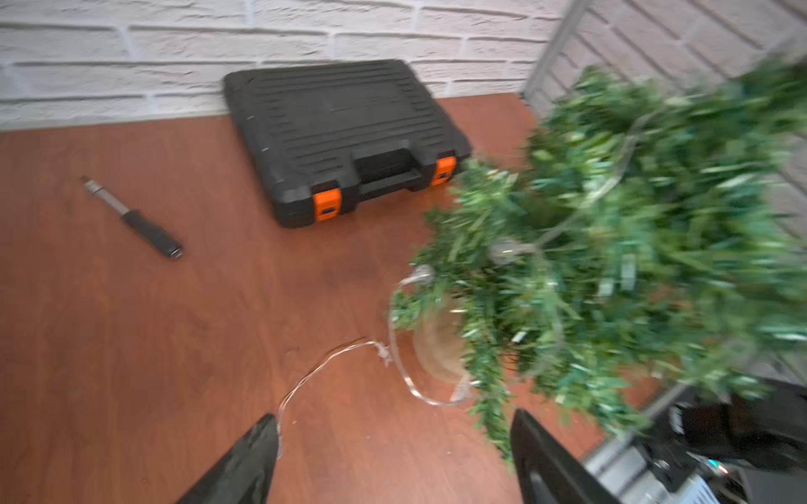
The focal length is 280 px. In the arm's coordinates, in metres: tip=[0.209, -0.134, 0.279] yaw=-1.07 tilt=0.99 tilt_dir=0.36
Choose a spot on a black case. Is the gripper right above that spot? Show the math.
Black case: at (346, 127)
Spot straight below the gripper: (347, 426)
Gap right in the picture ≈ -0.038 m
Gap up in the picture ≈ 0.390 m
Picture right, in the arm's axes = (cos(yaw), sin(yaw)) = (cos(-1.07), sin(-1.07)) = (0.480, -0.877)
Picture up, in the arm's axes = (-sin(yaw), cos(yaw)) = (0.877, 0.480)
Move = gap right × picture right + gap up × picture up = -0.038 × (0.480, -0.877) + 0.390 × (0.877, 0.480) = (0.324, 0.221) m
Target = tip + move = (0.209, -0.134) + (0.324, 0.221) = (0.533, 0.087) m
Length of the move = √(0.324² + 0.221²) = 0.392 m
Lined up (within 0.02 m)? 0.392 ≥ 0.02, so no
